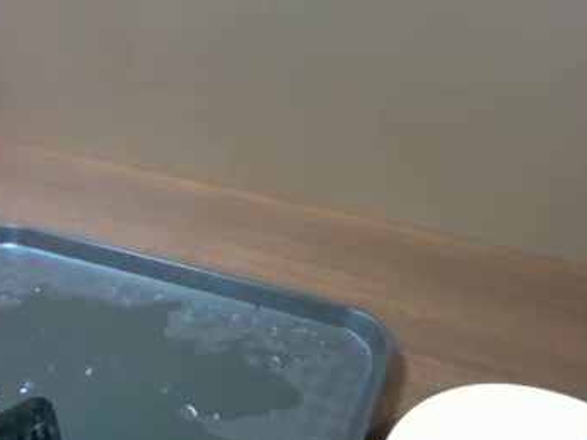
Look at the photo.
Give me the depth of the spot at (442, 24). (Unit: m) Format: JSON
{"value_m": 0.54}
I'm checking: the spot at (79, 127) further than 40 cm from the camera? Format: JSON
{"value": true}
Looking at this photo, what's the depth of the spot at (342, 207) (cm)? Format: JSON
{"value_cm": 66}
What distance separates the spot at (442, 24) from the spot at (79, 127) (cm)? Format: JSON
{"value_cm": 49}
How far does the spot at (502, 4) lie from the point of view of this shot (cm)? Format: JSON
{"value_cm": 52}
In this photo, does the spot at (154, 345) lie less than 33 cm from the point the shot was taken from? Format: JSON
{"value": false}
